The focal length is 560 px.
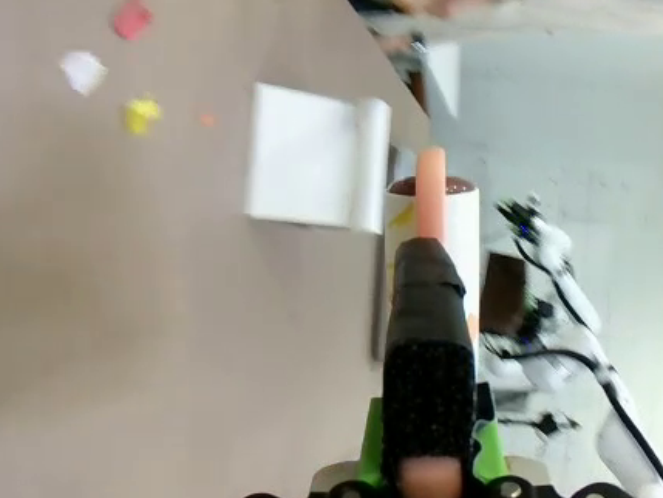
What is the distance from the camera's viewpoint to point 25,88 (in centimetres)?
21.2

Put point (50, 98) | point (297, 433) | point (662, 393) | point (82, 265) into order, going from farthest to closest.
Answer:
point (662, 393) > point (297, 433) > point (82, 265) > point (50, 98)

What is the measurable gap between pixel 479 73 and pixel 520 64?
1.035ft

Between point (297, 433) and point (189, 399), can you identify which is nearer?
point (189, 399)

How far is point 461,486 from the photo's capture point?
0.353 feet

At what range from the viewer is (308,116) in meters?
0.44

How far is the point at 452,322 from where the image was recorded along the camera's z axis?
118 mm

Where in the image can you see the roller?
[435, 214]

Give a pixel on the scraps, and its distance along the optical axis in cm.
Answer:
[84,71], 24.6 cm

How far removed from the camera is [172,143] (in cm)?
32.7

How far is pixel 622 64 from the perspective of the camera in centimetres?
337.2

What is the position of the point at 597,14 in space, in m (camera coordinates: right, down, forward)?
(0.360, -0.326, 0.664)

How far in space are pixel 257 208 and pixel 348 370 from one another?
1.190ft

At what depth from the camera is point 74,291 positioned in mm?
256

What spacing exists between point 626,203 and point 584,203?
1.032ft

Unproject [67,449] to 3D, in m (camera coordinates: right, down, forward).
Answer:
(-0.135, 0.099, 0.248)

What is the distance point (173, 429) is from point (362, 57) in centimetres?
52.0

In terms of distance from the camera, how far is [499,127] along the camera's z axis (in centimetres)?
392.6

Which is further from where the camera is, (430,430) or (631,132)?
(631,132)
